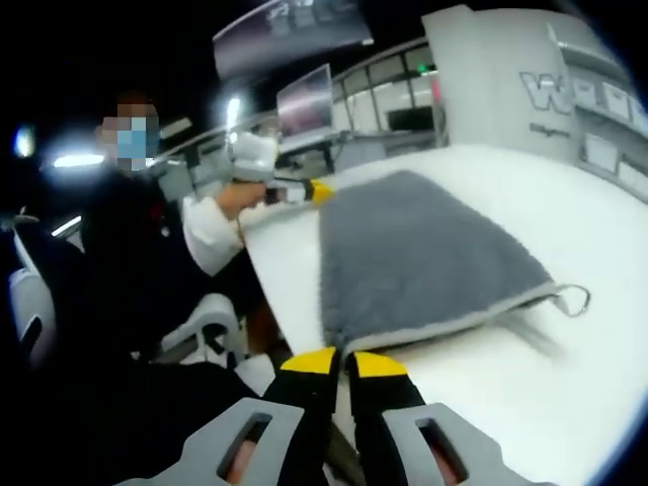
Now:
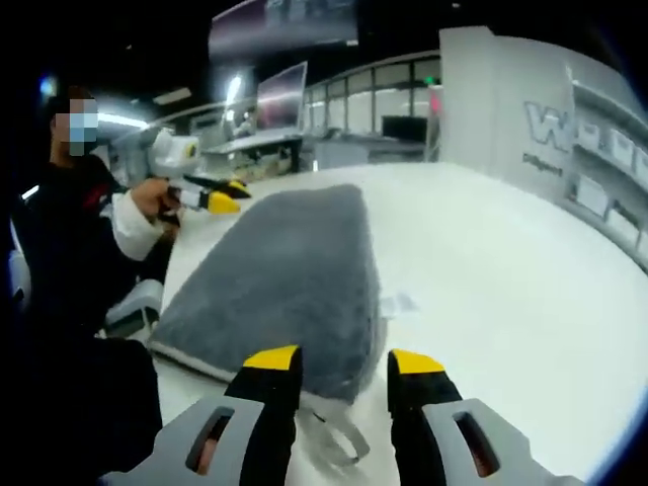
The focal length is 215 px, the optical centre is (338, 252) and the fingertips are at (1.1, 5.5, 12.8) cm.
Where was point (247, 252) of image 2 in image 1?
[362, 235]
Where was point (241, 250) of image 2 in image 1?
[354, 235]
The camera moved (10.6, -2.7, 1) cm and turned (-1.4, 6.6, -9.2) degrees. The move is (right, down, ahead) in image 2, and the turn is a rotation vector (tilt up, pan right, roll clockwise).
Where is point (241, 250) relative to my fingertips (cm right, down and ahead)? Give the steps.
Same point in image 1: (354, 235)
Lens distortion: too large to triangulate
Estimated depth ≈ 22.3 cm
Right of the camera ≈ -10.8 cm
Down from the camera ≈ -0.2 cm
Offset = (right, down, depth) - fingertips = (-10.8, -0.2, 22.3) - (1.1, 5.5, 12.8) = (-11.9, -5.7, 9.5) cm
Between the fingers? no
